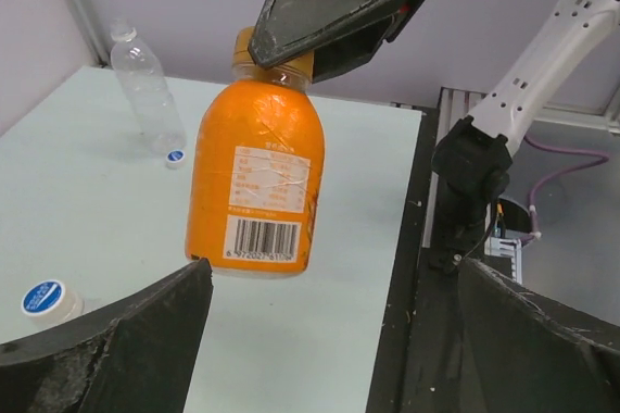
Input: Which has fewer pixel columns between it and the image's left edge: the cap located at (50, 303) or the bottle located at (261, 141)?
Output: the cap
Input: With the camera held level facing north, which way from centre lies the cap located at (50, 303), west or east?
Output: west
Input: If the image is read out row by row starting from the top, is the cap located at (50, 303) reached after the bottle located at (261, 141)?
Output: yes
